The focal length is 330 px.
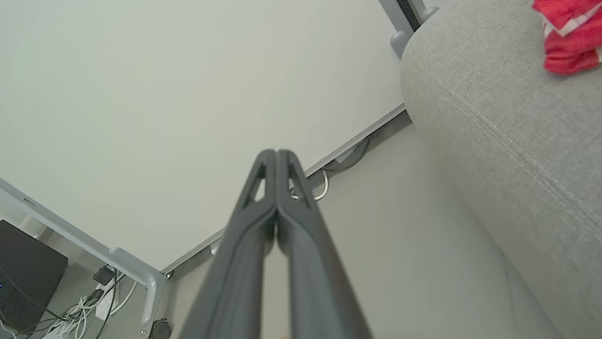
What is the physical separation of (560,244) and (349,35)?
57.3 centimetres

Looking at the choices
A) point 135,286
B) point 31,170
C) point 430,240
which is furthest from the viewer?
point 135,286

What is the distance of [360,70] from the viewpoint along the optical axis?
72.4 cm

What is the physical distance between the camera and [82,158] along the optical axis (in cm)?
74.5

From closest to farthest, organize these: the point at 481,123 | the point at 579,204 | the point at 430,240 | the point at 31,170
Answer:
the point at 579,204 → the point at 481,123 → the point at 430,240 → the point at 31,170

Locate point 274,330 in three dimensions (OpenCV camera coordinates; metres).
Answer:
(-0.058, 0.339, 0.705)

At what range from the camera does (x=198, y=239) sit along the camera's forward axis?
94.8 centimetres

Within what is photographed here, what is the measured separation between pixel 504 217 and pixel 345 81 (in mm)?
523

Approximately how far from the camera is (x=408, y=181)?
0.739 metres

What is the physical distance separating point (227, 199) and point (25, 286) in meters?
1.619

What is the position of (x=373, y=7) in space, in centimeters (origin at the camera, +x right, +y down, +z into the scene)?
(14.9, -33.4, 65.1)

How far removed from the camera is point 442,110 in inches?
13.46

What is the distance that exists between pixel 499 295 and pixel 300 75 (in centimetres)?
53.3

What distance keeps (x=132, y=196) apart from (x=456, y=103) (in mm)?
797

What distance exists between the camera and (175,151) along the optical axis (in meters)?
0.772

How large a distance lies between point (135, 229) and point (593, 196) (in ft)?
3.151

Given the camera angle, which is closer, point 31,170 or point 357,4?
point 357,4

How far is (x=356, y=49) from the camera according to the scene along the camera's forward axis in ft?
2.283

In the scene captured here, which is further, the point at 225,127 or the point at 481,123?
the point at 225,127

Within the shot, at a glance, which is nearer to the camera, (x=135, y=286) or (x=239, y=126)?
(x=239, y=126)

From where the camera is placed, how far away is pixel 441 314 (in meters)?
0.531

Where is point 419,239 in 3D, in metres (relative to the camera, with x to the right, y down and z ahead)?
(0.220, 0.131, 0.635)

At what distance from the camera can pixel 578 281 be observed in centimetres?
20.3
